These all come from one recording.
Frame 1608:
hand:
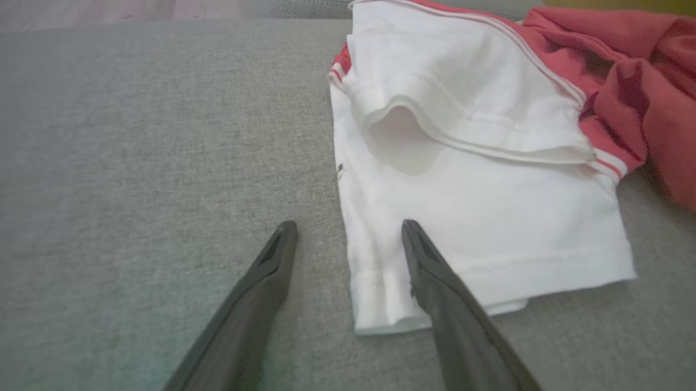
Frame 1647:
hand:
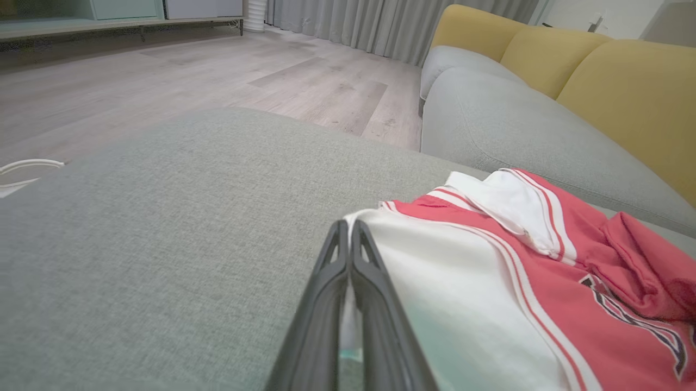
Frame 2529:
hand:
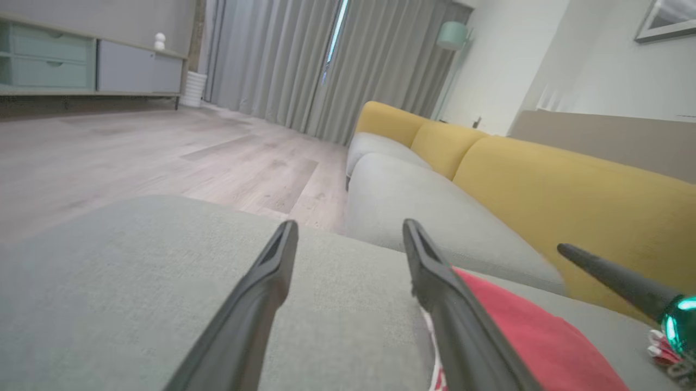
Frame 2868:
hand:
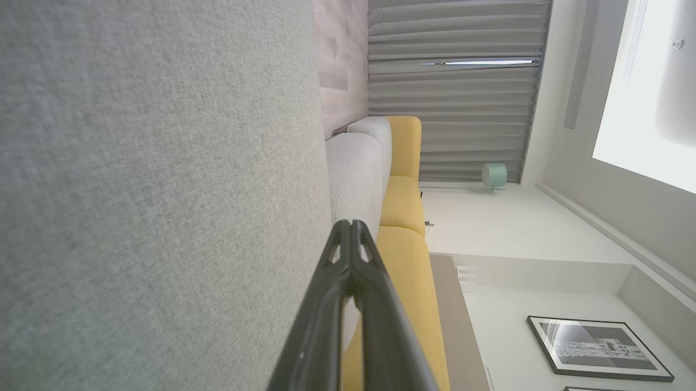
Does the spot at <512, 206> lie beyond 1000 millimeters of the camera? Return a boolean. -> true
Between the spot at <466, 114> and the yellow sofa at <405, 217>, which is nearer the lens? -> the yellow sofa at <405, 217>
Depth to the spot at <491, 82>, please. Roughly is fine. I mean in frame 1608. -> 131 millimeters
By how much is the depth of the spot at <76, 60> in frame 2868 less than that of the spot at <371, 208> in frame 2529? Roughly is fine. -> 717 millimeters
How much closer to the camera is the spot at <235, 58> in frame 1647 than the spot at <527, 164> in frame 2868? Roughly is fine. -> 1592 millimeters
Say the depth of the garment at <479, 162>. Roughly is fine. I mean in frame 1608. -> 126 millimeters
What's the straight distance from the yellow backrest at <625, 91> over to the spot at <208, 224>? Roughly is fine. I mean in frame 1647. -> 1373 millimeters
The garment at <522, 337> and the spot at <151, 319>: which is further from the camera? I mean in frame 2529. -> the garment at <522, 337>
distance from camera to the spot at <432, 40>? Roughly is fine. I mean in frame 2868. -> 3132 millimeters
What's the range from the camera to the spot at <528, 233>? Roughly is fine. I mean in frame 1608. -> 110 millimeters
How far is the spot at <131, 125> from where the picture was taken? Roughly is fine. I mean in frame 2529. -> 1728 millimeters
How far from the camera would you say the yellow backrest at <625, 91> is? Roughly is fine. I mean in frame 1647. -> 896 millimeters
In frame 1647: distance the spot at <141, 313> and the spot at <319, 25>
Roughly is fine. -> 3829 millimeters
